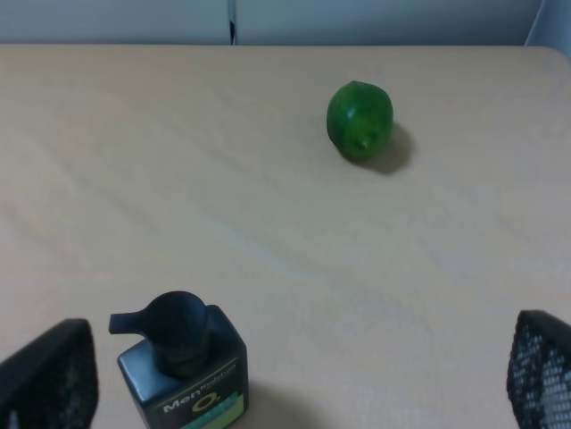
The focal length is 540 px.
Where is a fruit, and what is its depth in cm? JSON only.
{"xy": [360, 120], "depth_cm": 49.9}
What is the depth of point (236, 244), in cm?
47.3
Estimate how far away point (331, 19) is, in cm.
69.1
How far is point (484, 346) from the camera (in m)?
0.418
